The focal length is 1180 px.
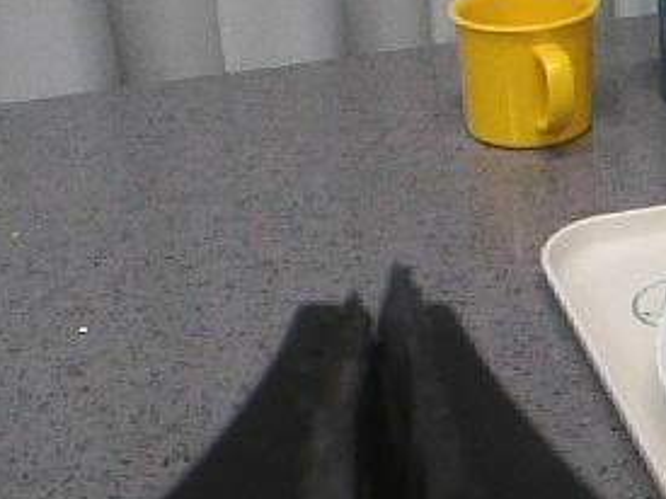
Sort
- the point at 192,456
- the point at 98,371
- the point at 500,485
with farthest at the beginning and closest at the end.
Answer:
the point at 98,371, the point at 192,456, the point at 500,485

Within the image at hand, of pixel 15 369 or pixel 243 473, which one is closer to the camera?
pixel 243 473

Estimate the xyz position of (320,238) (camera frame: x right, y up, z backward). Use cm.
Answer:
(-0.6, 0.5, -54.9)

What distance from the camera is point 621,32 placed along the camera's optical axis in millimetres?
751

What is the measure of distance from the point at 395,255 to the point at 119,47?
0.324 metres

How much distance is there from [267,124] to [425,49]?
0.144 metres

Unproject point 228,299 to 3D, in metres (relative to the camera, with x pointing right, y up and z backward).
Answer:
(-0.044, -0.021, -0.510)

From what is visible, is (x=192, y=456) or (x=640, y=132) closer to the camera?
(x=192, y=456)

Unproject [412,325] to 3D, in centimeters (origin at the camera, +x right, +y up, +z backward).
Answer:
(0.8, -0.7, -11.4)

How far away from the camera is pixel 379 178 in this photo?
1.966ft

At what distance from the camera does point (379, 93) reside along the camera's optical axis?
2.310 feet

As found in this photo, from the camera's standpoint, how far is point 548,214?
54.2 cm

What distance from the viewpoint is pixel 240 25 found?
75.8 cm

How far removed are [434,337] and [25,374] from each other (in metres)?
0.390

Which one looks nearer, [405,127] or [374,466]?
[374,466]

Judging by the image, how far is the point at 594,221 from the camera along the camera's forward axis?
1.659 feet

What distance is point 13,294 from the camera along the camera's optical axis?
1.759 feet

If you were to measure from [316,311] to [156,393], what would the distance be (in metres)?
0.346

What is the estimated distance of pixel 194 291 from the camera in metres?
0.517

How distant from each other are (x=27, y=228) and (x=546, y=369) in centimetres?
27.9

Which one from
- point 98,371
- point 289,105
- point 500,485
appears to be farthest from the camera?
point 289,105

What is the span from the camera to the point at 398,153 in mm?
623

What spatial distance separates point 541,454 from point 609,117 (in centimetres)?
56.4
